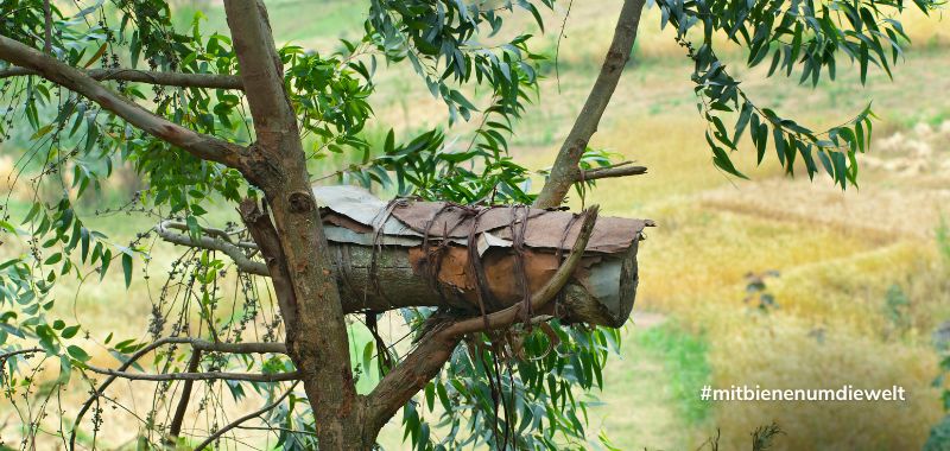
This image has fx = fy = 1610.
the thin twig at column 200, row 376 breadth: 0.02 m
length of the tree branch at column 454, row 334: 0.84 m
distance from camera to the tree branch at column 454, row 334: 4.44 m
